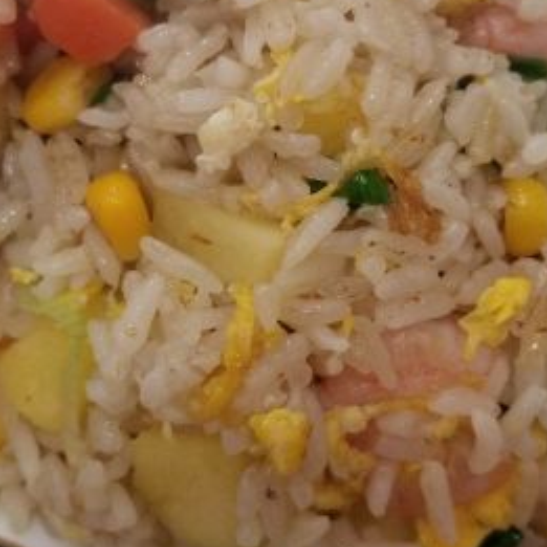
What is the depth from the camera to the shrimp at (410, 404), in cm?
14.7
